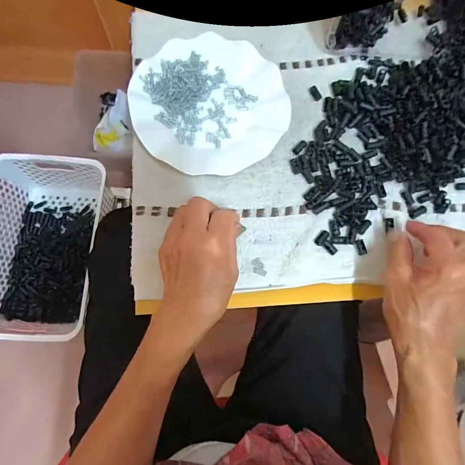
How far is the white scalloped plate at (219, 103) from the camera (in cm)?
38.2
